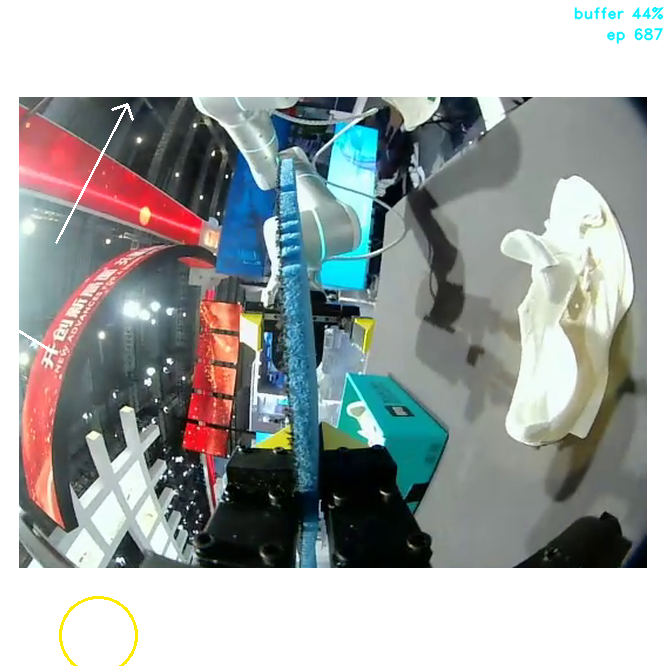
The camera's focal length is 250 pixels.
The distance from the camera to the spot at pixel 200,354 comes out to 660 centimeters.
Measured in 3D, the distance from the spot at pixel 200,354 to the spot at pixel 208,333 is 69 centimeters.
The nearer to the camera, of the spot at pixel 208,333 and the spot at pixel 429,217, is the spot at pixel 429,217.
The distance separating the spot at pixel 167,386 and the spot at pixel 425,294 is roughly 721 centimeters.
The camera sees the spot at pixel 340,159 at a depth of 230 centimeters.
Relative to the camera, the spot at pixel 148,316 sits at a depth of 477 centimeters.
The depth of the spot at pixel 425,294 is 59 centimeters.
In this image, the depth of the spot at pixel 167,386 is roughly 570 centimeters.
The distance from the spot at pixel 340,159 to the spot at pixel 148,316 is 536 centimeters.
